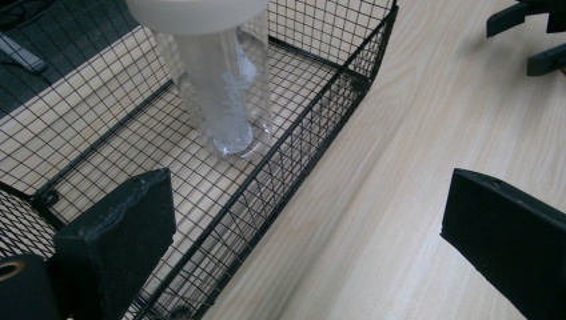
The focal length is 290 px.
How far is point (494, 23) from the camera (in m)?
0.328
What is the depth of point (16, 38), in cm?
143.3
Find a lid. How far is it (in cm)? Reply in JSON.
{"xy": [174, 16], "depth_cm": 14.1}
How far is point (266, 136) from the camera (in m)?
0.280
